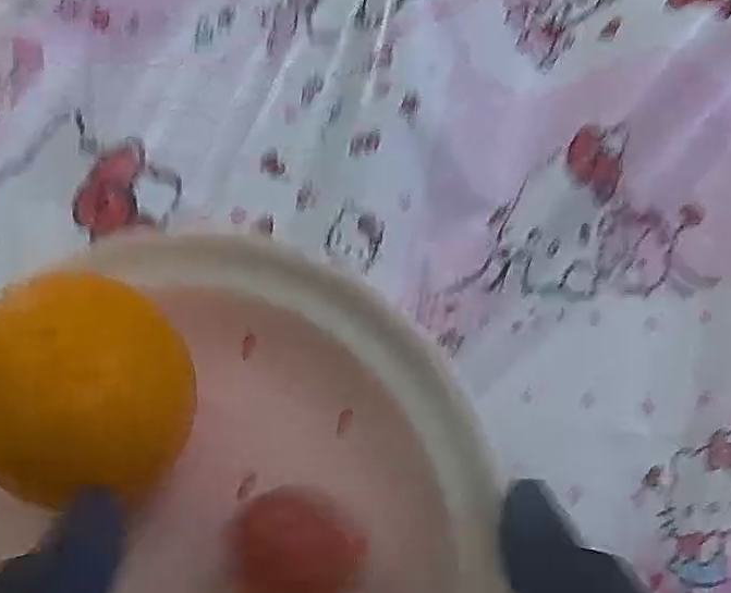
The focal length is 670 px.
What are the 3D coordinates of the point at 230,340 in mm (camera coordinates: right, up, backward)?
(-37, -12, -183)

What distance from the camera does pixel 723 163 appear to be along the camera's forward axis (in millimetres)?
179

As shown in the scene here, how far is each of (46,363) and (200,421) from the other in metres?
0.049

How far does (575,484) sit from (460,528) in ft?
0.106

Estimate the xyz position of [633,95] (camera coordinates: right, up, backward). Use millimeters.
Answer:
(83, 62, -188)

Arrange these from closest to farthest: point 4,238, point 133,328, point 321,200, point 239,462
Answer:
point 133,328, point 239,462, point 321,200, point 4,238

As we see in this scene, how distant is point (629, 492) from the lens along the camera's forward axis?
14.2cm

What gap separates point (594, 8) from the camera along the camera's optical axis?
0.228m

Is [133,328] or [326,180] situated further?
[326,180]

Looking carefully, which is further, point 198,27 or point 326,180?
point 198,27

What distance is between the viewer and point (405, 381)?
156 mm

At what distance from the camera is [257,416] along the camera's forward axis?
176mm

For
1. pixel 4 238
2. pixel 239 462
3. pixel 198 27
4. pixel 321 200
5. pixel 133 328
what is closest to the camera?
pixel 133 328

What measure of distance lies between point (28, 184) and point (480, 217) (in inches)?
6.78

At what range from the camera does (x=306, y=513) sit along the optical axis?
0.497 ft

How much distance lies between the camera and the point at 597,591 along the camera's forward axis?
0.268 ft

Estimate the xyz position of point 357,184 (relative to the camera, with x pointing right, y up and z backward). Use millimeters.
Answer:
(-2, 33, -195)

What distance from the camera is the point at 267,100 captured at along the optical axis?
0.231 metres

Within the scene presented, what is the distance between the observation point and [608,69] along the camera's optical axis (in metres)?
0.202

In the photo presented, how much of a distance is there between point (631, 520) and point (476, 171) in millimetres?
109

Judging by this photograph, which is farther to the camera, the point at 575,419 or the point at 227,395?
the point at 227,395

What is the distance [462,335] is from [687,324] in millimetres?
60

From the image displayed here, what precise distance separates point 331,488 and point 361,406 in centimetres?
2.2
